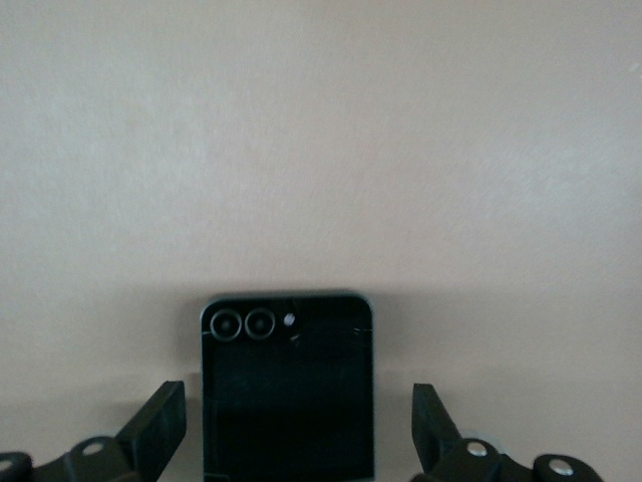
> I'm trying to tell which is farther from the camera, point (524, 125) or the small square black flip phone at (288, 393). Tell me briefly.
I'd go with point (524, 125).
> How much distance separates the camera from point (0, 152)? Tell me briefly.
It's roughly 15.3cm from the lens.
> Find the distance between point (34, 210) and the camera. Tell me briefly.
Looks like 15.5cm.
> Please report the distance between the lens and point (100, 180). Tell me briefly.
The depth is 16.0cm.
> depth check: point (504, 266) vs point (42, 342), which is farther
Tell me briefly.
Point (504, 266) is farther.
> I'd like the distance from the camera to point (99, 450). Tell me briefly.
Roughly 10.3cm from the viewpoint.
